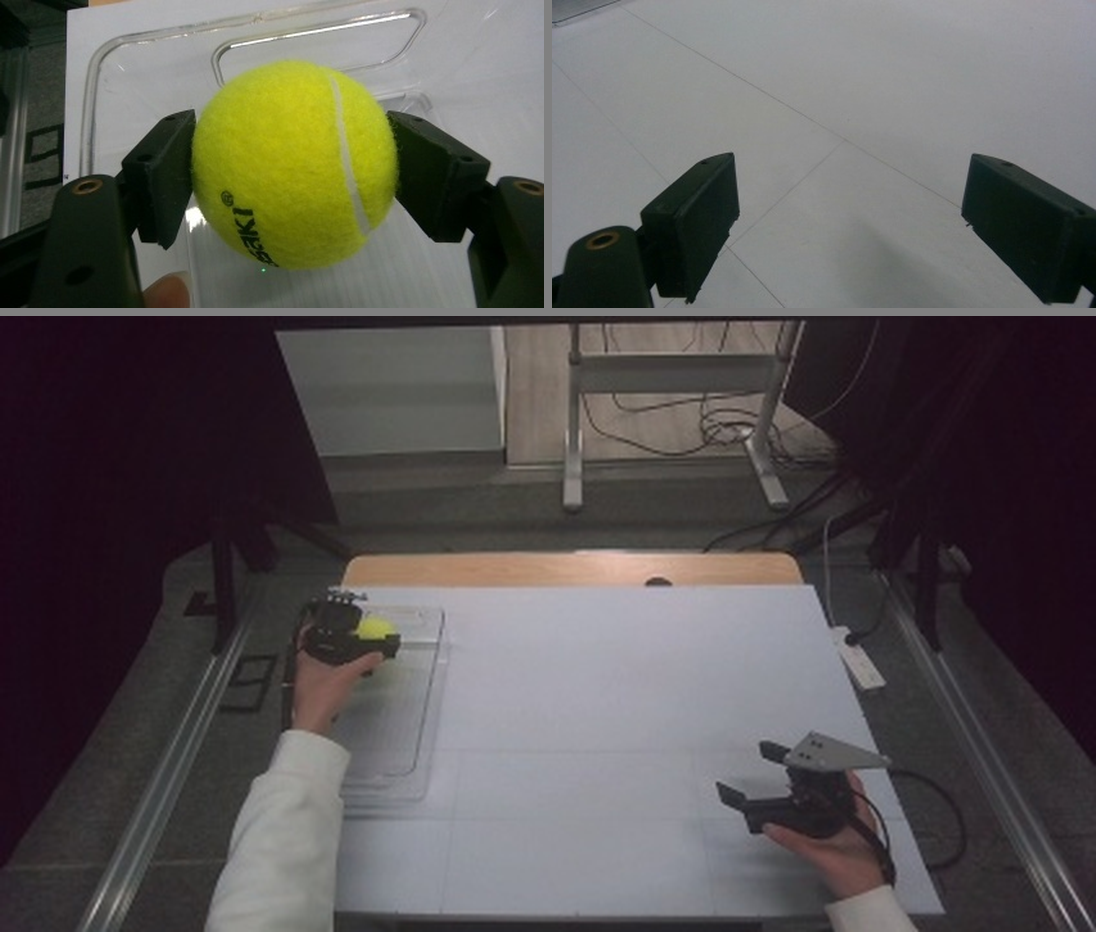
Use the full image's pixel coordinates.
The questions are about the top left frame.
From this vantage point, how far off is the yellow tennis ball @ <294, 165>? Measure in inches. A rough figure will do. about 3 inches
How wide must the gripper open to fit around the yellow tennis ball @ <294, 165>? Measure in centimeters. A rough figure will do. about 6 centimeters
